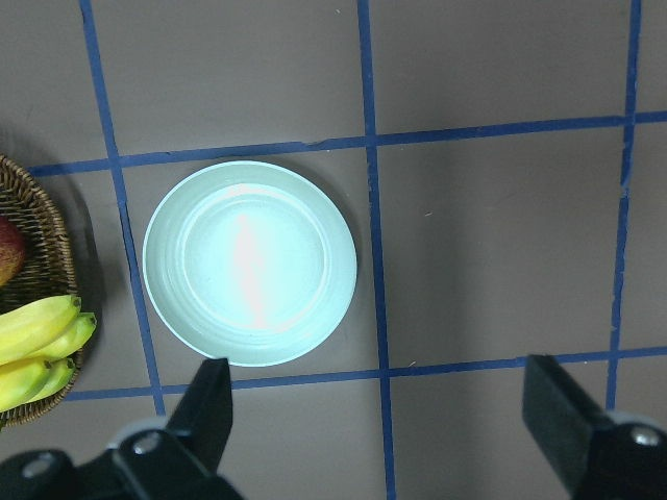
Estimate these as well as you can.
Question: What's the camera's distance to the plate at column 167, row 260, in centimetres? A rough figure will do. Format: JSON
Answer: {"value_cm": 46}

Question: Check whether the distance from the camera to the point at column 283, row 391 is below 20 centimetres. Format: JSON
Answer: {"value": false}

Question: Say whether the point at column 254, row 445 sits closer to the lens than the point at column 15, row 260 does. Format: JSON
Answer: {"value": false}

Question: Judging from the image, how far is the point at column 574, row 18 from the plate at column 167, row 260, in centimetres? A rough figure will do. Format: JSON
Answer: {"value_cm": 43}

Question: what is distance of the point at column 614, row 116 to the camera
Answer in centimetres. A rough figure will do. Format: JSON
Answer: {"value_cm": 45}

